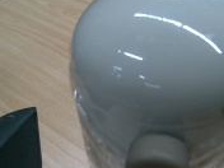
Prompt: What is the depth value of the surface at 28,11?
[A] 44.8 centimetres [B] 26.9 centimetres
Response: [A] 44.8 centimetres

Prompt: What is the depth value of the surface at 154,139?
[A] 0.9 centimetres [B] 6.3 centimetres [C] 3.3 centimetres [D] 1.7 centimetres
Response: [B] 6.3 centimetres

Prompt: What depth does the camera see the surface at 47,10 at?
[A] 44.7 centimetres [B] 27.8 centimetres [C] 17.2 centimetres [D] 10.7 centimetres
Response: [A] 44.7 centimetres

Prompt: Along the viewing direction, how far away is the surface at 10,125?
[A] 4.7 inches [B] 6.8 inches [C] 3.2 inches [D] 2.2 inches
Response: [C] 3.2 inches

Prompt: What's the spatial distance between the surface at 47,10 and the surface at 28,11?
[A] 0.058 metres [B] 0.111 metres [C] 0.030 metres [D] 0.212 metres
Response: [C] 0.030 metres

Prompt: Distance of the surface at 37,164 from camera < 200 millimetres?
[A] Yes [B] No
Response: [A] Yes

